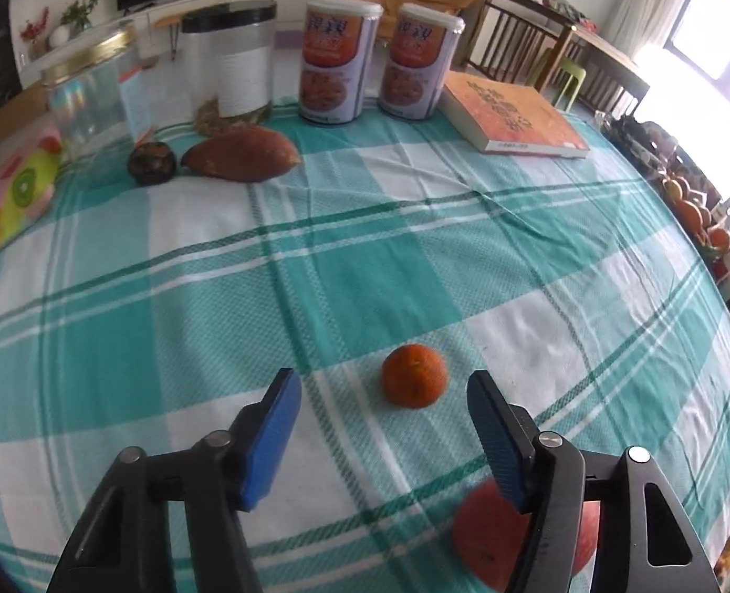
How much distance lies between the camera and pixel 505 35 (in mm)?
1371

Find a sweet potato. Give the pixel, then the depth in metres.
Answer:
(242,155), 0.203 metres

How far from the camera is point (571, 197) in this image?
0.946 feet

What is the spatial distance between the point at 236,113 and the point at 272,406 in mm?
250

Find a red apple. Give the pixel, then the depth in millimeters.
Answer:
(483, 542), 93 millimeters

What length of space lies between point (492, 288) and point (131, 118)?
31.6 centimetres

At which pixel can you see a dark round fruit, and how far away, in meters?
[151, 164], 0.194 meters

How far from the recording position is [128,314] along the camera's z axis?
0.16 metres

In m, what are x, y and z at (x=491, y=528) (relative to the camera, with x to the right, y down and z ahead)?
(0.046, 0.088, 0.093)

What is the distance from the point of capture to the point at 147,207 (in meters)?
0.20

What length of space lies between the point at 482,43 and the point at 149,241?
230.8 centimetres

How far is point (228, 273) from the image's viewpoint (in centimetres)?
18.2

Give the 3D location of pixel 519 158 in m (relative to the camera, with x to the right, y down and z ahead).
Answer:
(0.167, -0.151, 0.302)

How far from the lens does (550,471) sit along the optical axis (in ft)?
0.20

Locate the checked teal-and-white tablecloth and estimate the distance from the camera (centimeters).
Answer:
(333, 269), 19.5 centimeters

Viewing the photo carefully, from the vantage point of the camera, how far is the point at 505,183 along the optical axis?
0.27 metres

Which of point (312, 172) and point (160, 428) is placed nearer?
point (160, 428)

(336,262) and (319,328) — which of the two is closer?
(319,328)

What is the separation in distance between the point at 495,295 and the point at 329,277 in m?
0.11

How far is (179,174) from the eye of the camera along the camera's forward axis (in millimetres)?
214

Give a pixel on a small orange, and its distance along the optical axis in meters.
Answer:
(414, 376), 0.146 meters

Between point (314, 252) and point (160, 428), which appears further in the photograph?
point (314, 252)

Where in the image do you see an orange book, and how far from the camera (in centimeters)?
(515, 117), 30.9 centimeters
